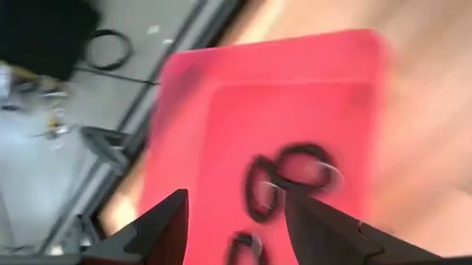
> Determine the axial distance between the fingertips and the tray near <279, 93>. (in centimeters)
17.5
> Check whether the end effector's approach axis comes within 2.7cm of the tray near <279, 93>. Write 1 for yes and 0 for no.
0
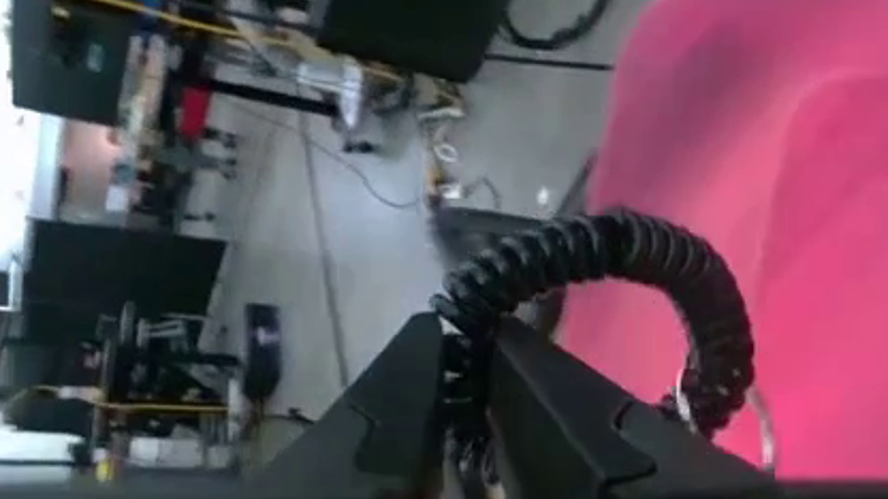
> Determine the axial distance between the fingertips and the black spring keychain near <654, 320>. (in centimeters)
12.0
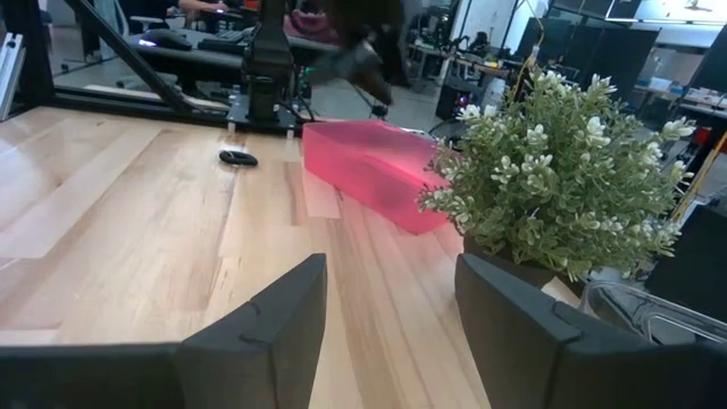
> Determine the axial distance between the fingertips and the tray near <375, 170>. (in centimeters)
37.5
